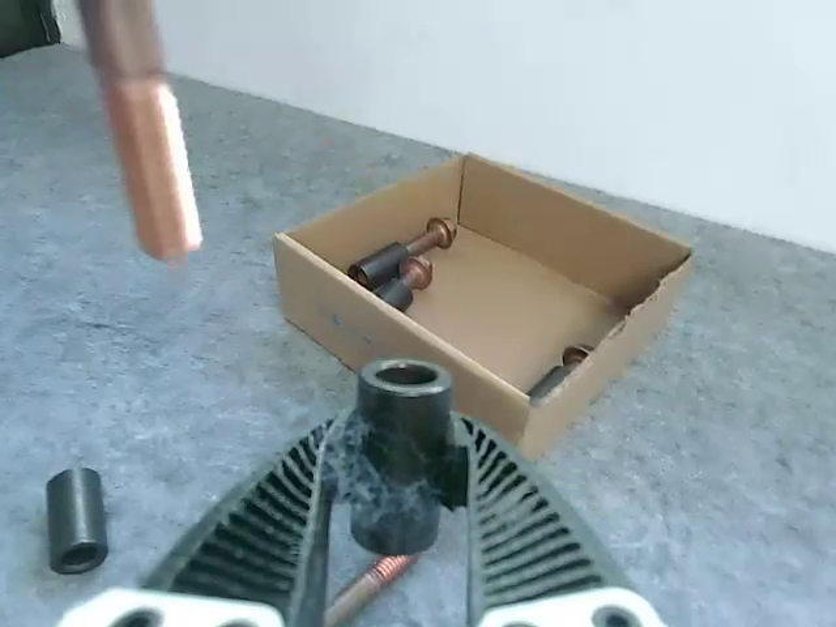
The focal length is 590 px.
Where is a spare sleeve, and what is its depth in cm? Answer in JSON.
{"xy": [77, 519], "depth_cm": 20.2}
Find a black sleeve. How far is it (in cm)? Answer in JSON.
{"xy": [399, 451], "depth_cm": 10.4}
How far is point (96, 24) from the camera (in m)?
0.077
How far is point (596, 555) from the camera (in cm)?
8.5
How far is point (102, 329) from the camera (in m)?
0.298
